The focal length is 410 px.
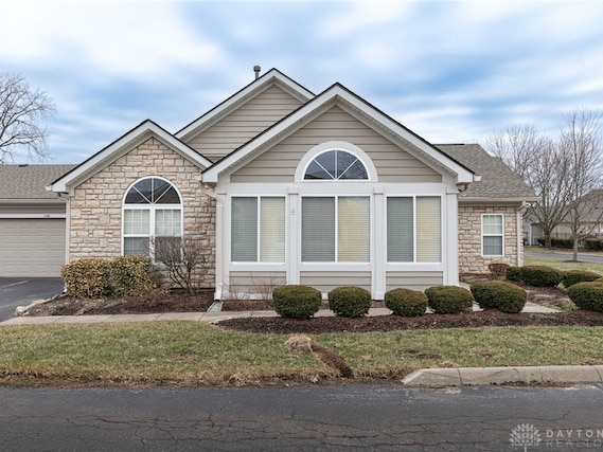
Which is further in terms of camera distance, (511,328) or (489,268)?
(489,268)

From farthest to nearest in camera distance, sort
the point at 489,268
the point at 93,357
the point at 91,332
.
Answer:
the point at 489,268 > the point at 91,332 > the point at 93,357

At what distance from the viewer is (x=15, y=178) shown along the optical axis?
1801 cm

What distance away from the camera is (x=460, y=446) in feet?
12.0

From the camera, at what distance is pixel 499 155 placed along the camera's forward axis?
3910 centimetres

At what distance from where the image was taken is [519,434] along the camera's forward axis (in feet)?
12.8

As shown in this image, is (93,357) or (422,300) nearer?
(93,357)

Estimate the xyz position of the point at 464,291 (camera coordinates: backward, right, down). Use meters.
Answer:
(-8.35, 3.27, 1.32)

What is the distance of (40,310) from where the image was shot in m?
9.22

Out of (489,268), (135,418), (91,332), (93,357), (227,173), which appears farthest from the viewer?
(489,268)

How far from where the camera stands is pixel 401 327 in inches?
293

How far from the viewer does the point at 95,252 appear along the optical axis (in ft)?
38.3

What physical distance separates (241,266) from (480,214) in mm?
10076

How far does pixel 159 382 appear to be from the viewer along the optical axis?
510 cm

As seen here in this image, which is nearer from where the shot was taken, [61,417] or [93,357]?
[61,417]

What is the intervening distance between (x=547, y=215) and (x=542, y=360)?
113 ft

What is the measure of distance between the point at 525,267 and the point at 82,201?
13676mm

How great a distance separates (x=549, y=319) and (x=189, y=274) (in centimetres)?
846

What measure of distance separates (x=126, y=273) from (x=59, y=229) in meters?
7.20

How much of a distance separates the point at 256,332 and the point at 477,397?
365 centimetres

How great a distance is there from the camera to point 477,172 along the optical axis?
1766 cm

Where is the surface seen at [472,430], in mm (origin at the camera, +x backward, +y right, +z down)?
(-3978, 1626, 1953)

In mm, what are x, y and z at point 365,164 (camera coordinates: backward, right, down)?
(-10339, 1585, -1541)
